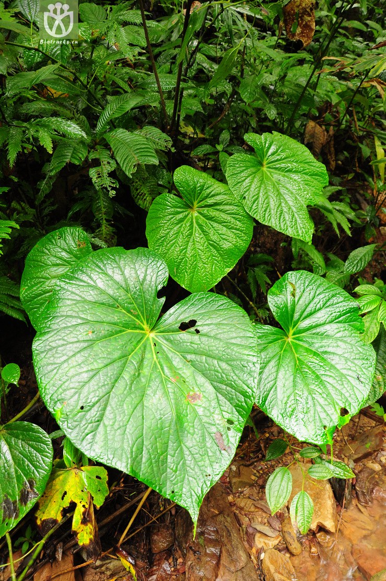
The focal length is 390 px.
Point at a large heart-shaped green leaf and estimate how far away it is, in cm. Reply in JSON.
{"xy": [147, 373], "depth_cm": 44.4}
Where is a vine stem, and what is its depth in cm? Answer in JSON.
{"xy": [134, 516], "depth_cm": 57.0}
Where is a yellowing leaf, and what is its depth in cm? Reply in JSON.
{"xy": [82, 498], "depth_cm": 51.9}
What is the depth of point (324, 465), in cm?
61.3
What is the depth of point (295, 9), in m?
0.58
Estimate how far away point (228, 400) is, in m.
0.43
